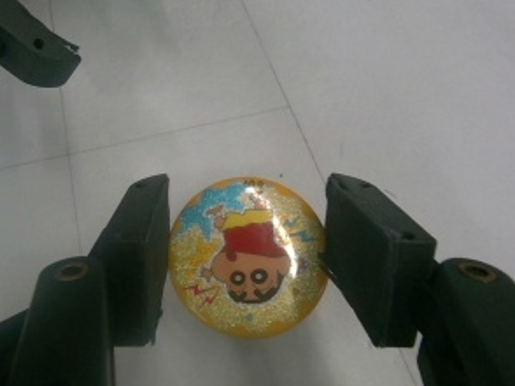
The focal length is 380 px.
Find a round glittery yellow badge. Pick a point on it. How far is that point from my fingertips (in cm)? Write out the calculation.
Where the fingertips would meet: at (244, 206), depth: about 11.2 cm
Round glittery yellow badge: at (247, 276), depth: about 8.2 cm
Ahead = object depth - fingertip depth = 8.2 - 11.2 = -3.0 cm
Right of the fingertips: about -0.2 cm
Down from the fingertips: about 1.3 cm
Straight-line distance = sqrt(ahead^2 + right^2 + down^2) = sqrt((-3.0)^2 + (-0.2)^2 + 1.3^2) = 3.3 cm
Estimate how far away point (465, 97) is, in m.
0.16
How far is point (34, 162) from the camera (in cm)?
14.6
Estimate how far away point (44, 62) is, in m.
0.10
